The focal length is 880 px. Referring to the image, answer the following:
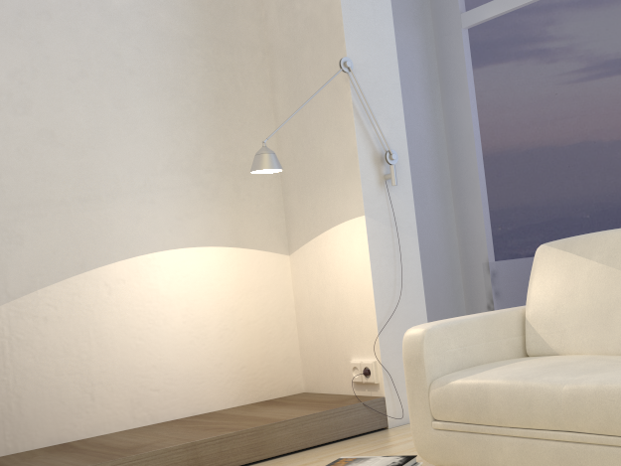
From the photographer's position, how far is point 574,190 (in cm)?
1032

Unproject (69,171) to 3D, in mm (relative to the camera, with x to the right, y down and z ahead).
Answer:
(-1163, -297, 4350)

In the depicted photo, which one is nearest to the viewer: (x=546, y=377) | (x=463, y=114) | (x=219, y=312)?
(x=546, y=377)

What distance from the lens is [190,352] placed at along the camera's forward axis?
4.61m

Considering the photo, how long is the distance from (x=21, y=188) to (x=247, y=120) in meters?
1.33

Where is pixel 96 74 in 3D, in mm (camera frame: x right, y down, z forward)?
(-1061, -791, 4485)

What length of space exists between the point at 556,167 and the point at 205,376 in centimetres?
689

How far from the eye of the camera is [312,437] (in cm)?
414

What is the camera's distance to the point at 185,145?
4.73 metres

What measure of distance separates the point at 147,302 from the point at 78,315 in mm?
358

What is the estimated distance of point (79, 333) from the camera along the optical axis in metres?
4.29

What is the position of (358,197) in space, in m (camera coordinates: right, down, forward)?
(0.24, -0.18, 4.51)

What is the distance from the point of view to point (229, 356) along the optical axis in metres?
4.74

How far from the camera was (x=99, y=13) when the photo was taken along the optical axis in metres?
4.53

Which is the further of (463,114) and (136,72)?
(463,114)

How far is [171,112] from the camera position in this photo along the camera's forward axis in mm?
4703

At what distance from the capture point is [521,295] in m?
7.42

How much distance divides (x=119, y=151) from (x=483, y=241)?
3685mm

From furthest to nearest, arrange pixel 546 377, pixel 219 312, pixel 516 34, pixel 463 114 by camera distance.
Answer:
pixel 516 34 → pixel 463 114 → pixel 219 312 → pixel 546 377

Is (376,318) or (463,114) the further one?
(463,114)

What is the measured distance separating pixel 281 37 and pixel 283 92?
1.01ft

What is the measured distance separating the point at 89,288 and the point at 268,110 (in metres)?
1.46
